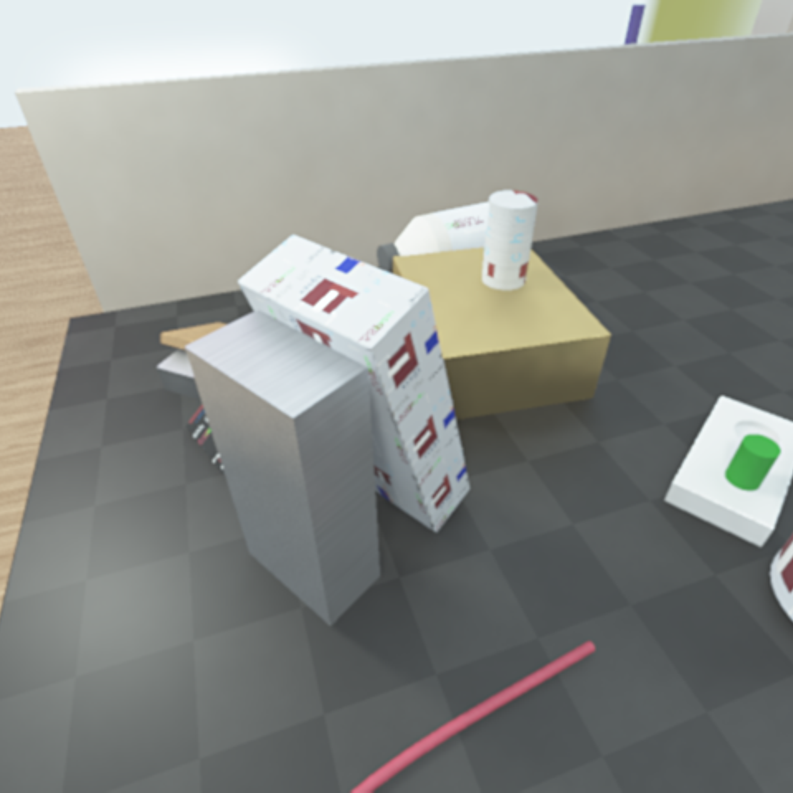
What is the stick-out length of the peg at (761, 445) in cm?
3.0 cm
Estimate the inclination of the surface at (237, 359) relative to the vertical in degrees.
90 deg
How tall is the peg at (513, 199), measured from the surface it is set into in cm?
6.8 cm
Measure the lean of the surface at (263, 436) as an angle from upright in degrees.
0 deg
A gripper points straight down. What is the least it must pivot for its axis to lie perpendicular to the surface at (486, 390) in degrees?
90 deg
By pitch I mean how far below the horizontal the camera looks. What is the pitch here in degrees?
40 deg
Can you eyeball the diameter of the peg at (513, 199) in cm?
3.7 cm
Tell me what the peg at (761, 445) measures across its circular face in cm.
2.1 cm
